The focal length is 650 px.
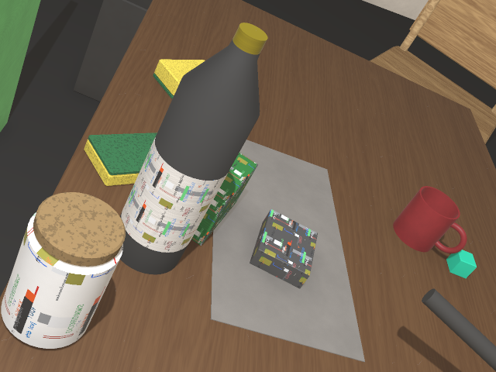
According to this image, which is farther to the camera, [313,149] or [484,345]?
[313,149]

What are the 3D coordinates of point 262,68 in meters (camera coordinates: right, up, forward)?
(0.029, 0.237, 1.306)

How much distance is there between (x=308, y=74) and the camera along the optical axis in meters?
1.38

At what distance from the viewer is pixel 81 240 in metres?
0.56

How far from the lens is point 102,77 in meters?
2.00

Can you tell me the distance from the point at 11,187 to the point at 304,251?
100.7 cm

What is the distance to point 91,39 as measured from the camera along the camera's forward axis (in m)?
1.93

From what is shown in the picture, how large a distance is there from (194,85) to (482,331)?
612mm

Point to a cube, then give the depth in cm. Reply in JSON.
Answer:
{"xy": [461, 263], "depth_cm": 103.5}

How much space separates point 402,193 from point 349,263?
281 mm

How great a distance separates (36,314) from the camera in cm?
59.4

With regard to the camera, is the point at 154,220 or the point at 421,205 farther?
the point at 421,205

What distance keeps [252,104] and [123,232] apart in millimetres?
178

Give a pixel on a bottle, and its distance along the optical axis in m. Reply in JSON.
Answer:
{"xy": [192, 153], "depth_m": 0.655}

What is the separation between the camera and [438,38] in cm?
220.0

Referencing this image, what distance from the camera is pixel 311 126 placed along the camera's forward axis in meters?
1.21

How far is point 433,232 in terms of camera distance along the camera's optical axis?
3.376ft

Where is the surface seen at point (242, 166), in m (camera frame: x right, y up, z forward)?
(-0.008, 0.027, 0.870)

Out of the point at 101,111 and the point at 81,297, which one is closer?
the point at 81,297
